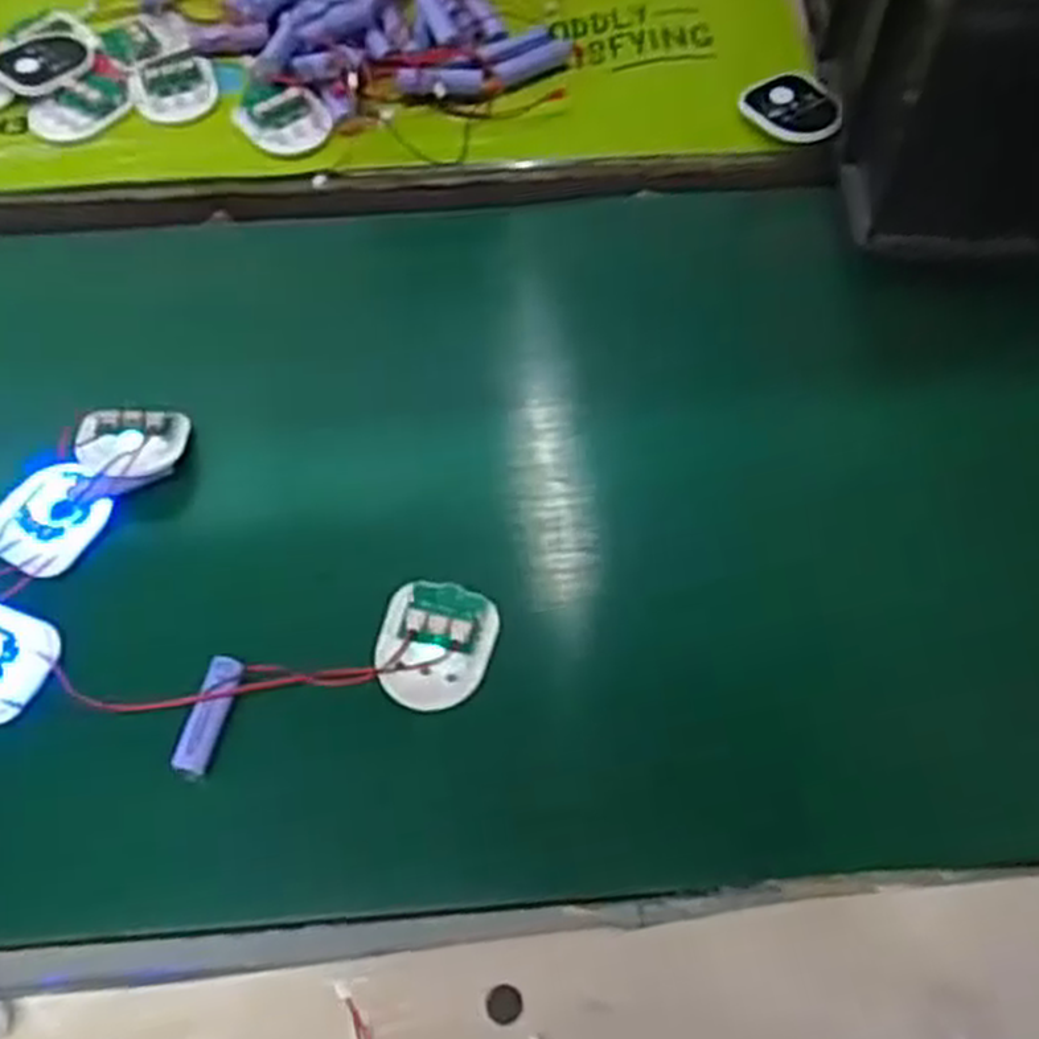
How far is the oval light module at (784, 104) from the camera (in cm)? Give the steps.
Edge pixels: (737, 108), (841, 108)
True size ≈ 6.1 cm
Size in the image = 841 - 737 = 104 px
Focal length ≈ 1050 px
Distance = focal length · true size / size in the image = 1050 · 6.1 / 104 = 61.6 cm
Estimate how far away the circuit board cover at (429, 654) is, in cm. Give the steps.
Edge pixels: (432, 581), (432, 713)
True size ≈ 5.8 cm
Size in the image = 713 - 581 = 132 px
Distance = focal length · true size / size in the image = 1050 · 5.8 / 132 = 46.1 cm
